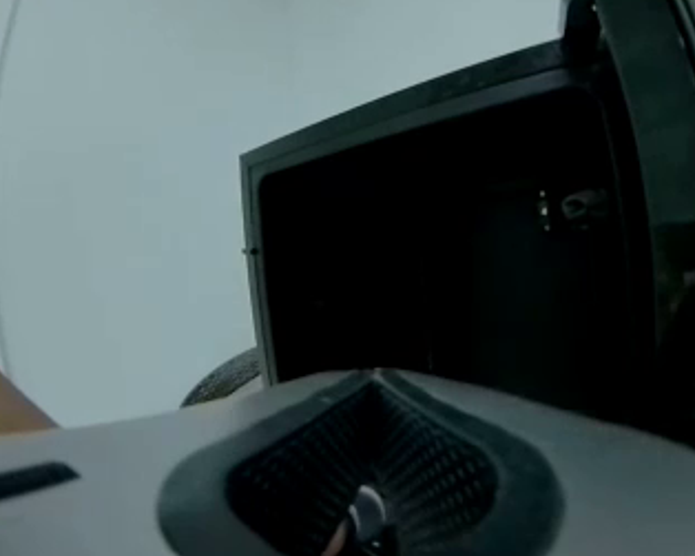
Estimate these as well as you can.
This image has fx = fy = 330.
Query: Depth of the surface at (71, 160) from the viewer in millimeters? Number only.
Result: 669
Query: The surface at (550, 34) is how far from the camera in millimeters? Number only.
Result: 512
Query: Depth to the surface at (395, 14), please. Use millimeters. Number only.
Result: 742
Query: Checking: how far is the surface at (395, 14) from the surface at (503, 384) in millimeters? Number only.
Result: 943
